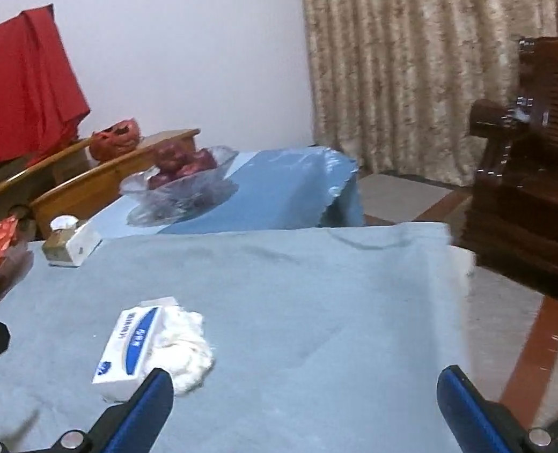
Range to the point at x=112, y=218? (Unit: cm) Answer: 75.3cm
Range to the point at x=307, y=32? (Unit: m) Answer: 2.250m
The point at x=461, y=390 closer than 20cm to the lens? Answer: yes
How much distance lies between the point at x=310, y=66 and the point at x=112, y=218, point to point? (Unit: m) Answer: 2.120m
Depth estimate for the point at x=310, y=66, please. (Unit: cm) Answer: 235.9cm
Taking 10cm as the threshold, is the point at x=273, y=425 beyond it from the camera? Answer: yes
